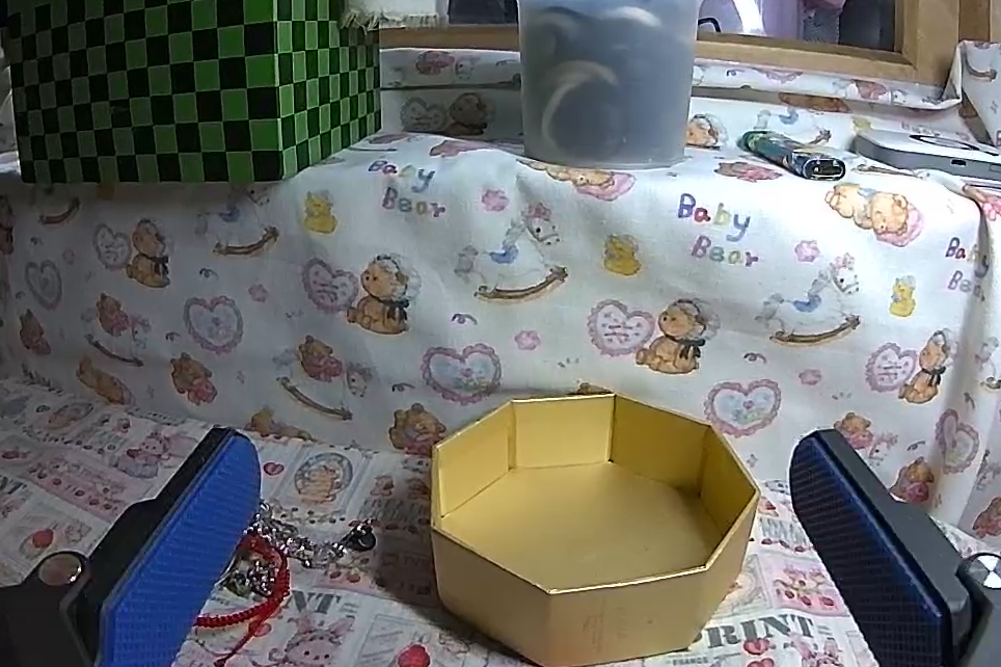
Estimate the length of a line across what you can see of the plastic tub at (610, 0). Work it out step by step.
Real span ≈ 7.7 cm
Edge pixels: (520, 43), (693, 49)
Span in pixels = √((693 − 520)² + (49 − 43)²) = 173 px
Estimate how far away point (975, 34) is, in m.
0.330
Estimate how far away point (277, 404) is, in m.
0.306
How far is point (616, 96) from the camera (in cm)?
26.1
